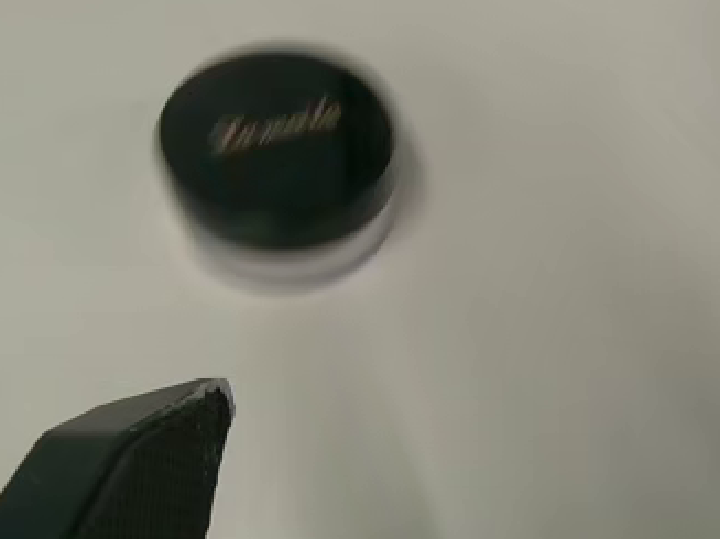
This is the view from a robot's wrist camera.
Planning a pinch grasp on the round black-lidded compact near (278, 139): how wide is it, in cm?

About 4.9 cm.

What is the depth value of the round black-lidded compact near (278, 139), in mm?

About 192 mm.

